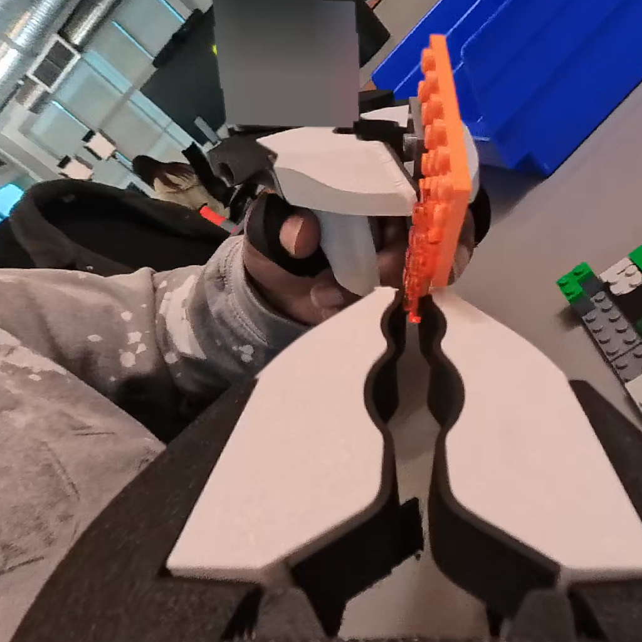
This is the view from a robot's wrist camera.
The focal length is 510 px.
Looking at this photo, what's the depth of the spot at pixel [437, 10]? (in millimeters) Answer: approx. 447mm
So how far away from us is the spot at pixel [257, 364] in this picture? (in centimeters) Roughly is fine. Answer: approx. 35cm
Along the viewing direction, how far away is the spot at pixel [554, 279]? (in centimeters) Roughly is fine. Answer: approx. 25cm
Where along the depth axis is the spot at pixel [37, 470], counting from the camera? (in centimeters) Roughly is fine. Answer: approx. 27cm
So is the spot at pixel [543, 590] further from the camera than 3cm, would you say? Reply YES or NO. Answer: YES
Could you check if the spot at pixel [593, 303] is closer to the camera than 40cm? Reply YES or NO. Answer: YES
